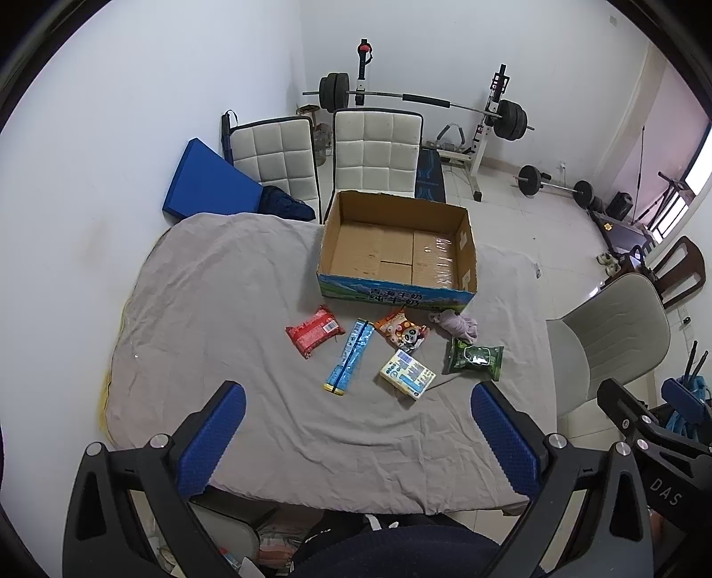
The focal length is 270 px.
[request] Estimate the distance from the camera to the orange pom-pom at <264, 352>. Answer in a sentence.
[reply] I'd need a view that shows the orange pom-pom, and this one doesn't.
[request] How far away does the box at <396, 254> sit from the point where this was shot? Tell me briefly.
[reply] It's 571 mm away.
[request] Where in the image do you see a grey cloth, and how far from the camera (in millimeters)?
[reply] <213, 290>, 539 mm
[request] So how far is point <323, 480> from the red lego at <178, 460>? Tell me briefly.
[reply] I can't see the red lego here.
